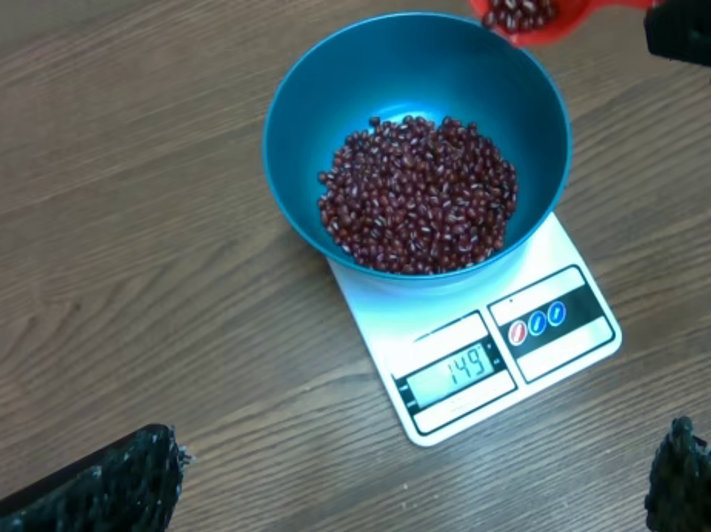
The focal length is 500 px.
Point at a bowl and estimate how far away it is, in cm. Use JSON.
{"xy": [410, 63], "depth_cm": 32.5}
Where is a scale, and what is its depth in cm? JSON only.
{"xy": [477, 337], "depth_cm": 32.0}
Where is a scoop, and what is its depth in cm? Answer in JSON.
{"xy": [570, 22], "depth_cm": 19.6}
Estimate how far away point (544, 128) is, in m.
0.296
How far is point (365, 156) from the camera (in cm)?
33.2
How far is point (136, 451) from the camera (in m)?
0.083
